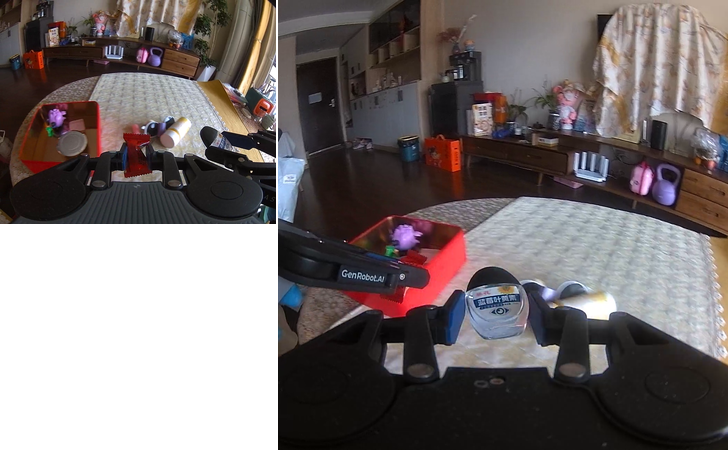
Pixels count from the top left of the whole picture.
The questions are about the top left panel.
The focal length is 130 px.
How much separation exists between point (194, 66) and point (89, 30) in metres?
1.672

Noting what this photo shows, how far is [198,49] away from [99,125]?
1.939 meters

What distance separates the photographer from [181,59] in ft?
5.067

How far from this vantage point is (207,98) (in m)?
0.573

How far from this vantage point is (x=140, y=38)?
1.682 m

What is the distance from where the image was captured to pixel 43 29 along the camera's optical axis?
1361 mm

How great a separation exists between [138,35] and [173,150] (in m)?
1.799

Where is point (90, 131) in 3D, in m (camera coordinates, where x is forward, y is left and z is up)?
(0.326, 0.121, -0.045)

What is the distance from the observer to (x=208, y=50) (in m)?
1.513

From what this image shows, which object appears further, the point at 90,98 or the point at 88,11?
the point at 88,11

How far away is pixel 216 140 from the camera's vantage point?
0.133 metres

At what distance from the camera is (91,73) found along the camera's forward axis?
5.390 feet

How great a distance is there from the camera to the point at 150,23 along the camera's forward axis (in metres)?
1.440

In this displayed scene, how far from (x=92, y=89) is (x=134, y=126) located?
0.853 feet

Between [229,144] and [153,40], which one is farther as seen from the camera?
[153,40]

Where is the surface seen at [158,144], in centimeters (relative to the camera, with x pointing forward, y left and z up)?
(33.2, -5.8, -7.8)

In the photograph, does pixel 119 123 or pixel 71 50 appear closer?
pixel 119 123
